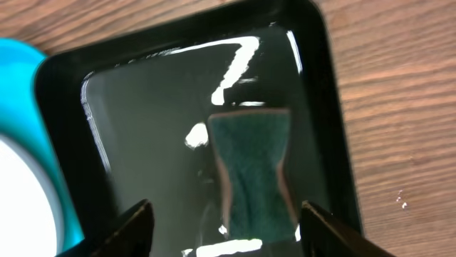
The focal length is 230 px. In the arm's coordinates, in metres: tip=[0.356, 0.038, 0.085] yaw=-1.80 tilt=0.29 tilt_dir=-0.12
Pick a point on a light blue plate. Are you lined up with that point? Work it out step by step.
Light blue plate: pixel (23, 128)
Going straight down, the gripper lands at: (230, 155)
Error right in the image ≈ -0.171 m
Error up in the image ≈ 0.021 m
Image right, in the arm's axes = (cos(yaw), sin(yaw)) = (cos(-1.80), sin(-1.80)) = (-0.227, -0.974)
Image up, in the arm's axes = (-sin(yaw), cos(yaw)) = (0.974, -0.227)
Move = error right * image right + error up * image up = -0.171 * (-0.227, -0.974) + 0.021 * (0.974, -0.227) = (0.059, 0.162) m
New position = tip + move = (0.356, 0.038) + (0.059, 0.162) = (0.415, 0.200) m
Distance to move = sqrt(0.059^2 + 0.162^2) = 0.172 m
Lined up (within 0.02 m)? 0.172 >= 0.02, so no
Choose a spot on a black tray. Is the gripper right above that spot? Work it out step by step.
Black tray: pixel (293, 15)
Going straight down, the gripper lands at: (230, 155)
Error right in the image ≈ 0.042 m
Error up in the image ≈ 0.099 m
Image right, in the arm's axes = (cos(yaw), sin(yaw)) = (cos(-1.80), sin(-1.80)) = (-0.227, -0.974)
Image up, in the arm's axes = (-sin(yaw), cos(yaw)) = (0.974, -0.227)
Move = error right * image right + error up * image up = 0.042 * (-0.227, -0.974) + 0.099 * (0.974, -0.227) = (0.087, -0.063) m
New position = tip + move = (0.356, 0.038) + (0.087, -0.063) = (0.443, -0.025) m
Distance to move = sqrt(0.087^2 + (-0.063)^2) = 0.107 m
Lined up (within 0.02 m)? 0.107 >= 0.02, so no
